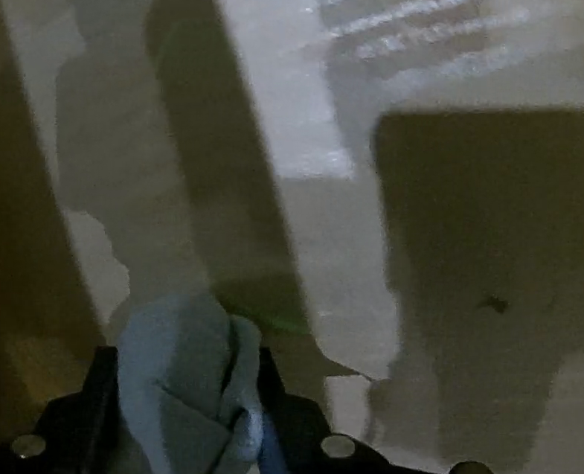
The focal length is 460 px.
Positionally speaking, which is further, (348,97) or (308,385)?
(308,385)

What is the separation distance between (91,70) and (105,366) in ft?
0.371

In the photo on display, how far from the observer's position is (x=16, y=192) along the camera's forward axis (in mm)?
190

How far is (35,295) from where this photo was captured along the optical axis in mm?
207

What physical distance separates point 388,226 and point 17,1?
0.180 m

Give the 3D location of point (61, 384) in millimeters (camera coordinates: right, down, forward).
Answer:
(-125, 84, 221)

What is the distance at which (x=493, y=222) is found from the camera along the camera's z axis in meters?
0.120

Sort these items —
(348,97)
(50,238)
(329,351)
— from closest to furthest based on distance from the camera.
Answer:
(348,97)
(329,351)
(50,238)

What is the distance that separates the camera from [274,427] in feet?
0.292

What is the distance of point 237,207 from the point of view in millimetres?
148

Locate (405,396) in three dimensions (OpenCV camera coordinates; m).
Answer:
(0.040, 0.053, 0.145)

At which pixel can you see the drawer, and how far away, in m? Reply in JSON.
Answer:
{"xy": [451, 95], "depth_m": 0.114}

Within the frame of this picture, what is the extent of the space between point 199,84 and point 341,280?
0.252 feet

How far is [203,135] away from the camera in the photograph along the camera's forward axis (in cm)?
14.5

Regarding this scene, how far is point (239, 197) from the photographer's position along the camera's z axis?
147 mm

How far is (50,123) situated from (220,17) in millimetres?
92

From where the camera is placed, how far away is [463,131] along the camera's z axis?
0.116m
